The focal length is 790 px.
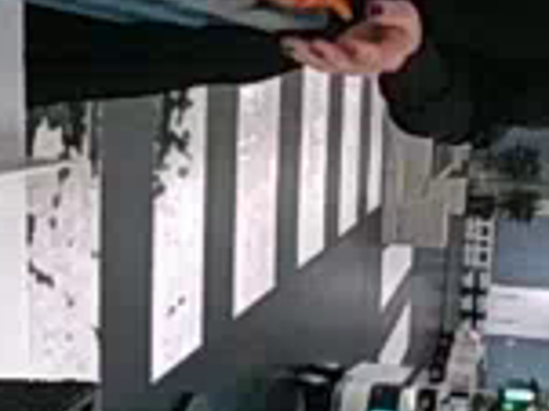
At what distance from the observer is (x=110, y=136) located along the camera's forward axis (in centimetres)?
233.1

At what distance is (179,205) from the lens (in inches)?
110.58

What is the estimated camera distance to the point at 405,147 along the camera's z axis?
7044mm

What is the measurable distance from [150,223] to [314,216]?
2033 mm

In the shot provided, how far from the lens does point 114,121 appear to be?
2337mm

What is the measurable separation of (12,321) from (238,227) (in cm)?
268.3

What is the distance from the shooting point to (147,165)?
2552 millimetres

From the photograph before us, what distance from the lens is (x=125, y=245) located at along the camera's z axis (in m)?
2.466

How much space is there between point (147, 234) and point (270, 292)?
4.562 feet

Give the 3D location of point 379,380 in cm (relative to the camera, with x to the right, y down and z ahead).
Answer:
(58.7, 95.0, 432.9)

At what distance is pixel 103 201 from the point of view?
2.337 m

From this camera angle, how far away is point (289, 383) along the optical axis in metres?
4.363

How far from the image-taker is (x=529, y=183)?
518.19 inches

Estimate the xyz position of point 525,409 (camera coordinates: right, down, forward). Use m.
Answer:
(3.166, 2.573, 9.733)

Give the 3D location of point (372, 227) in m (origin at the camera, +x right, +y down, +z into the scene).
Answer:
(0.808, 0.173, 6.365)
